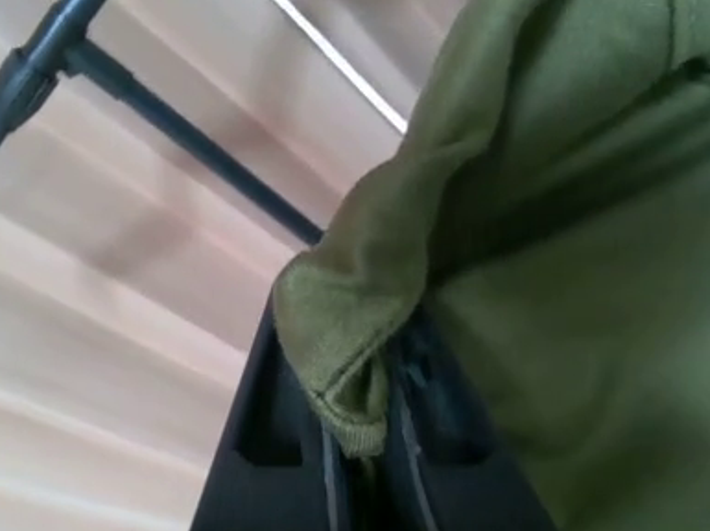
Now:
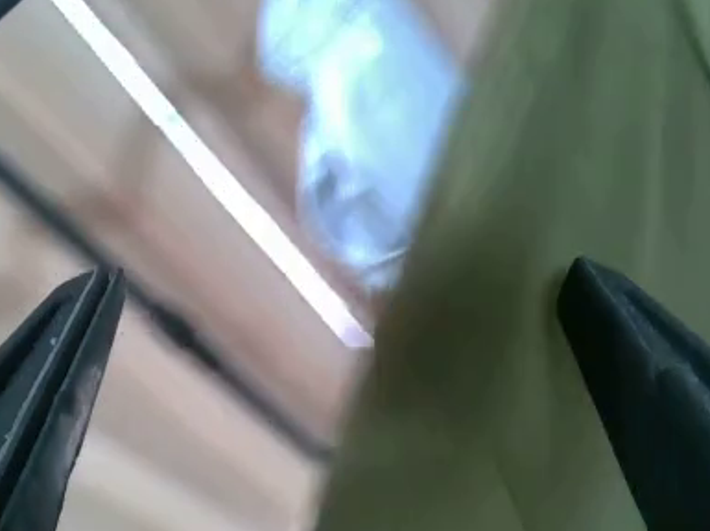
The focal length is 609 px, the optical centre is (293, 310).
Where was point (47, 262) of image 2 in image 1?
[198, 193]
